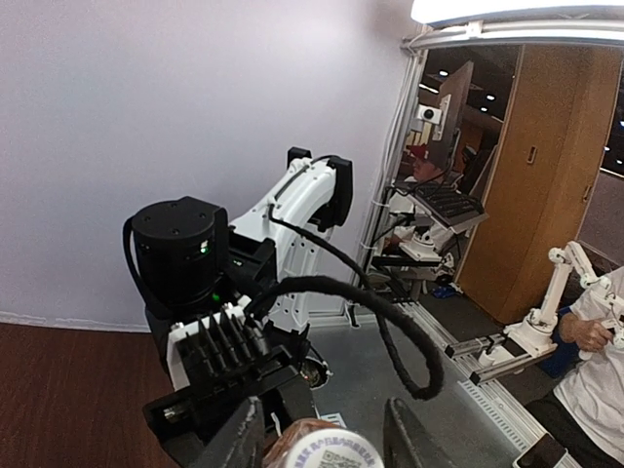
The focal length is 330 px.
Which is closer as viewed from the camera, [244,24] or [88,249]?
[244,24]

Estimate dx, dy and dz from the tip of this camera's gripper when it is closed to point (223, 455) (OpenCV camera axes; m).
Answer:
(-0.023, -0.005, -0.032)

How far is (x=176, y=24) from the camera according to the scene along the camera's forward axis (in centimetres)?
48.7

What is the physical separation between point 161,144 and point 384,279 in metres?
0.831

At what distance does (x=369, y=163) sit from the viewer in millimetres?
743

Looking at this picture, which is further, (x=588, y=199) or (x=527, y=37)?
(x=588, y=199)

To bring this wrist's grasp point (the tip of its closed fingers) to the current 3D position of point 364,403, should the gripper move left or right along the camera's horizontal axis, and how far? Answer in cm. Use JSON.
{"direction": "right", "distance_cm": 8.7}

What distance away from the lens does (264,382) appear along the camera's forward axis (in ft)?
0.575

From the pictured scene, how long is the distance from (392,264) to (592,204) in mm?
2472

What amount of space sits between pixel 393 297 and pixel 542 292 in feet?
7.544

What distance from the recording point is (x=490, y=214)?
8.761 ft

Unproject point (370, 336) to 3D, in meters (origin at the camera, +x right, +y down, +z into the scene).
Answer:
(0.132, 0.245, 0.835)

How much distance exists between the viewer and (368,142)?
723 millimetres

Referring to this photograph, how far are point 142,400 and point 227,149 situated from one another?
50.9 cm

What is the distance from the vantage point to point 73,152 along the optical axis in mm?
508

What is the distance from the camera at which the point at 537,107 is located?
7.116 ft

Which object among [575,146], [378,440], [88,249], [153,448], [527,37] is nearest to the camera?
[378,440]

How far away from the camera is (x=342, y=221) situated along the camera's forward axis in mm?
505

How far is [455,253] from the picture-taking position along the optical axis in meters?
3.206

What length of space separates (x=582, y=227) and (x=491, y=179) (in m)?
1.031

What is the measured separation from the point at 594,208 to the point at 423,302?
6.172ft

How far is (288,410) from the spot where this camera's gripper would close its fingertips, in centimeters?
8.5

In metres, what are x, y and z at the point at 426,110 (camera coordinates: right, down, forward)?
(0.248, -0.312, 0.700)

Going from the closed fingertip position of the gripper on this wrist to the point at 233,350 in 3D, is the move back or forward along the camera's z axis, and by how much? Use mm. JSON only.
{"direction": "forward", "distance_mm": 20}

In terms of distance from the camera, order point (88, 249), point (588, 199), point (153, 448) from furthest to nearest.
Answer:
point (588, 199)
point (88, 249)
point (153, 448)

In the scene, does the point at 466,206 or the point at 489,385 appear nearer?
the point at 489,385

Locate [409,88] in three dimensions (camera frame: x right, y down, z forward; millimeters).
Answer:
(205, -356, 678)
